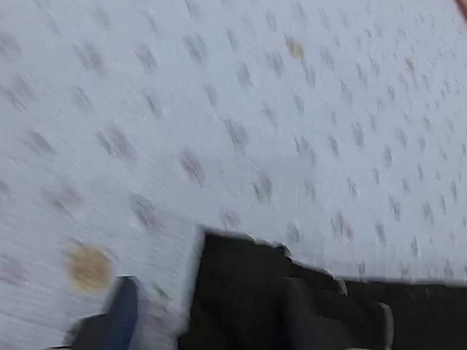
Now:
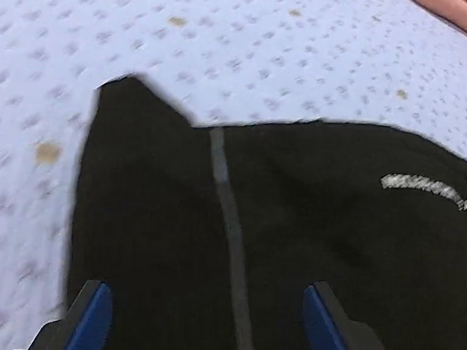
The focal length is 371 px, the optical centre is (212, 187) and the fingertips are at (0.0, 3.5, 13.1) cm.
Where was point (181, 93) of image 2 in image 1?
[301, 175]
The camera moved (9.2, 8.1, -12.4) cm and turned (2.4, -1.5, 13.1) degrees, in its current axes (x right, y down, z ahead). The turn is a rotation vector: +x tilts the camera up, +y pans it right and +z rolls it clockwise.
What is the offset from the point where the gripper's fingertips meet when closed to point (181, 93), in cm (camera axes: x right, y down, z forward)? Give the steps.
Match in image 1: (301, 175)
Lens distortion: small
Without the rotation = (301, 175) rotated by (-2.4, 1.5, -13.1) degrees = (308, 169)
Parallax in x = 308 - 181 = 127 px
Pixels from centre = 308 - 212 = 96 px
Depth = (focal length * move right - pixels from centre * move ahead) / parallax = (371 * 9.2 - 96 * (-12.4)) / 127 = (3413.2 - (-1190.4)) / 127 = 4603.6 / 127 = 36.2 cm
Right of the camera ~ -3.1 cm
Down from the camera ~ -9.4 cm
Offset = (right, down, depth) - fingertips = (-3.1, -9.4, 36.2) - (0.0, 3.5, 13.1) = (-3.1, -12.9, 23.1) cm
Between the fingers? no
